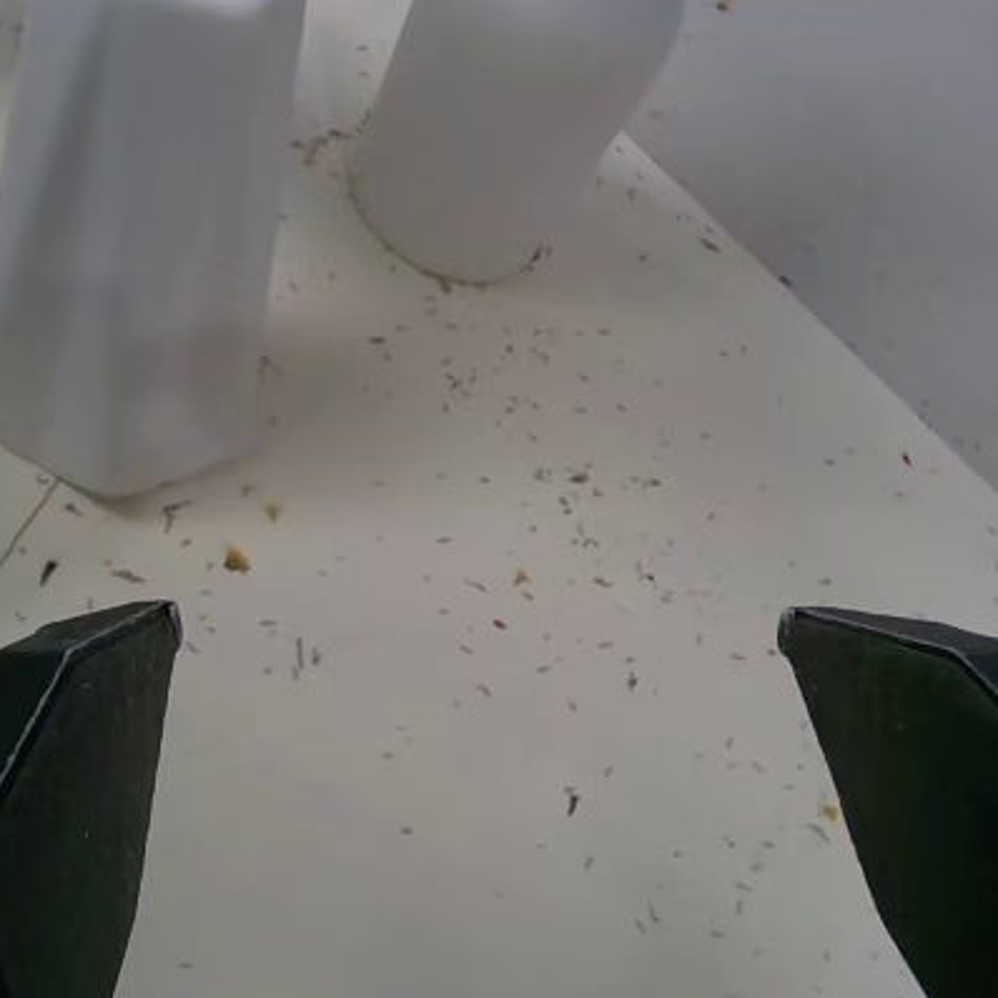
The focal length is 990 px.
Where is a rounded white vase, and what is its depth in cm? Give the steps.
Pixel: (507, 86)
Edges: (394, 48), (620, 130)
Size in the image = √((620 - 394)² + (130 - 48)²) = 240 px
Actual size ≈ 7.5 cm
Depth = focal length × actual size / size in the image = 990 × 7.5 / 240 = 30.9 cm
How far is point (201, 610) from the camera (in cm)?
26.8
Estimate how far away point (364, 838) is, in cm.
25.6
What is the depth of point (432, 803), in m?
0.267
